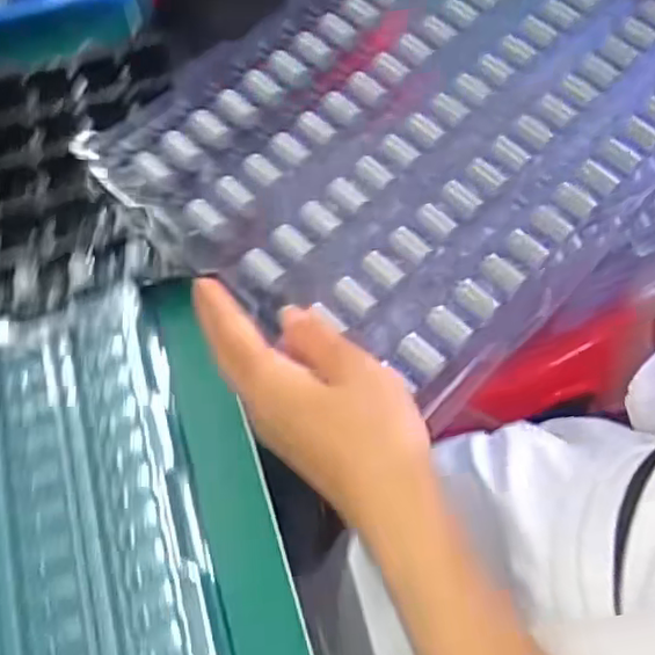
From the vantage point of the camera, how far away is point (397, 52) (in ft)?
1.34

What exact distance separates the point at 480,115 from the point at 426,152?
0.04 meters

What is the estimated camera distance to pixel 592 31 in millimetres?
414

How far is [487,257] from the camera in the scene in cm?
35.3

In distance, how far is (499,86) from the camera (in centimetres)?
39.6

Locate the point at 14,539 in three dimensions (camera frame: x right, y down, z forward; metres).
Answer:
(-0.156, 0.106, 0.366)

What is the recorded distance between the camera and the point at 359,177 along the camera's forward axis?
37.2 cm

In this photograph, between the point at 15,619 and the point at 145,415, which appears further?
the point at 145,415

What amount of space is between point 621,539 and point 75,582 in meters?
0.28

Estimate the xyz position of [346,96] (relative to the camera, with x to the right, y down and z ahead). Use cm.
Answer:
(1.0, -12.7, 39.5)

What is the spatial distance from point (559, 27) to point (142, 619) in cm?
39.0

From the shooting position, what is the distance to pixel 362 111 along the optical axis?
0.39 m

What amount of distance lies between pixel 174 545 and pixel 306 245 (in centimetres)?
16.2

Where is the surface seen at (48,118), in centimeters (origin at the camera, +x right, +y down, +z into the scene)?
(-18.5, -13.9, 48.2)

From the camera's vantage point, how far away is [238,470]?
44.4 cm

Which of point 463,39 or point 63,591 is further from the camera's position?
point 463,39

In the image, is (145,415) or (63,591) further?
(145,415)

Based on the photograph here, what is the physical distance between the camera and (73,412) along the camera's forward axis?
0.39 metres

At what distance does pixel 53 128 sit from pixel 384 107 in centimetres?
23.2

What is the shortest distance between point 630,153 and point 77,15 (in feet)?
1.35

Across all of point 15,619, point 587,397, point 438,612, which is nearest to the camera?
point 438,612

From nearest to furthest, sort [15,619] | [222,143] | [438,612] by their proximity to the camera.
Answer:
[438,612] → [15,619] → [222,143]

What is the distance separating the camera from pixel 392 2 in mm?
422
